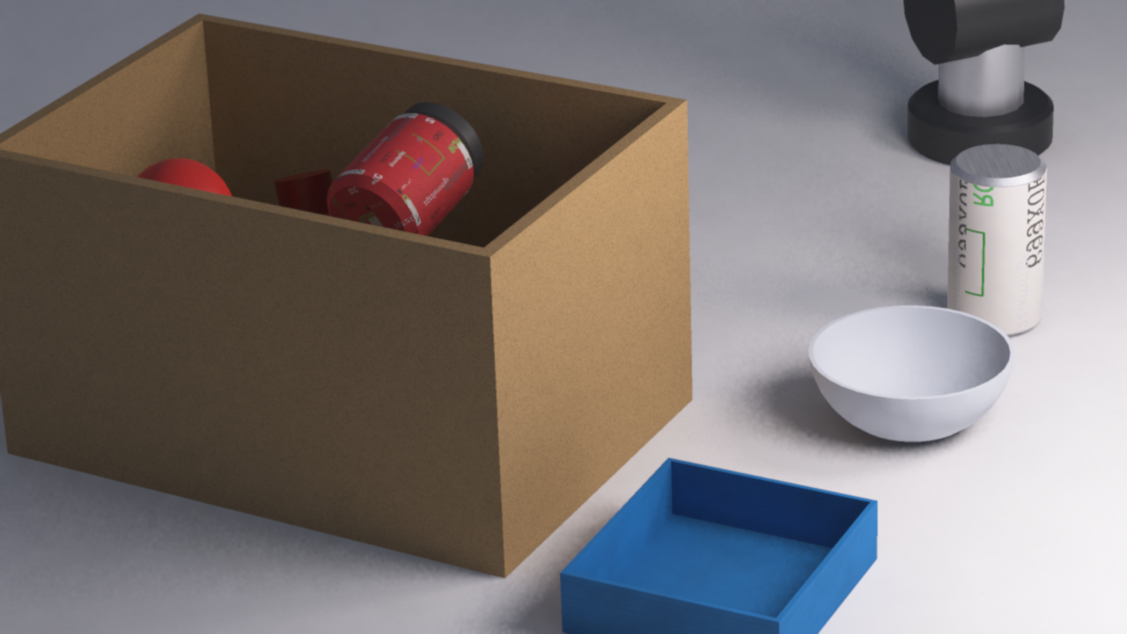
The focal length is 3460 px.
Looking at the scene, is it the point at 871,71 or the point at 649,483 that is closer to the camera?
the point at 649,483

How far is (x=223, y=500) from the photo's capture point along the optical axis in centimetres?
222.6

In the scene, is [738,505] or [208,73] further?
[208,73]

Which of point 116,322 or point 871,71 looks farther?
point 871,71

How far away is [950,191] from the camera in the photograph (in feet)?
7.827

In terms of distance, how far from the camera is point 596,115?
227.0cm

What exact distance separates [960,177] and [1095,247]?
0.687 ft

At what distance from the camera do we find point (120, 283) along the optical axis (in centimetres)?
219.1

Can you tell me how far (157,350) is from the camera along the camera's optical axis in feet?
7.218

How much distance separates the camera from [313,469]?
7.144ft

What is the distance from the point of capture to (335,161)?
239.2 cm

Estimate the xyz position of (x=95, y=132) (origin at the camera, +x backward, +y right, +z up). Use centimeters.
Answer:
(-230.8, -31.2, 12.3)

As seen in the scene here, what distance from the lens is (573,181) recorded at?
213.2cm

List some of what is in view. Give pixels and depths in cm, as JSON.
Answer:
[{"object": "can", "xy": [998, 236], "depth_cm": 236.8}, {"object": "jar", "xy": [409, 172], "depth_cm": 222.0}]

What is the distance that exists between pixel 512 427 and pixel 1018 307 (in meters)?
0.455

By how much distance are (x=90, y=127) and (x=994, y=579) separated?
0.672 m

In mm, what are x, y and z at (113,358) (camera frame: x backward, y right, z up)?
(-2221, -289, -27)

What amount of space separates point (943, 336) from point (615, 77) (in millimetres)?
598
